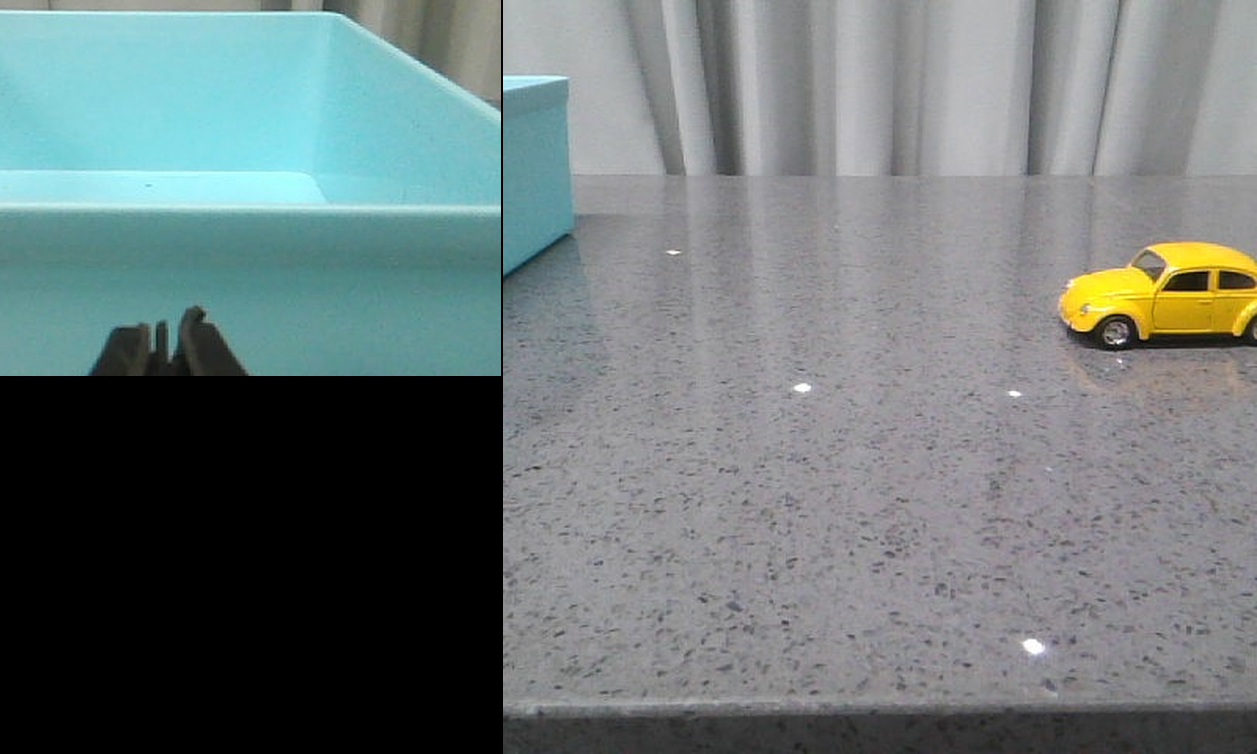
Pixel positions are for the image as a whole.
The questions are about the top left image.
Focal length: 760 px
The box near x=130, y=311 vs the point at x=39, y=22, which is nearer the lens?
the box near x=130, y=311

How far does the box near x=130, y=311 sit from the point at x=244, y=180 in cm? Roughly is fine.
about 30 centimetres

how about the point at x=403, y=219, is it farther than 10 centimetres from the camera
yep

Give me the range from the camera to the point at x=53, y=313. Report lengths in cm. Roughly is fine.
about 17 centimetres

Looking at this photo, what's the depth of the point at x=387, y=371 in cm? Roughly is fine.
about 19 centimetres

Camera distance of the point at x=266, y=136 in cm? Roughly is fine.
about 48 centimetres

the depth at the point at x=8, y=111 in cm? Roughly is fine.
about 46 centimetres

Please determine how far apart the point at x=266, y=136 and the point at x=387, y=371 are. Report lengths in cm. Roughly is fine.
about 30 centimetres

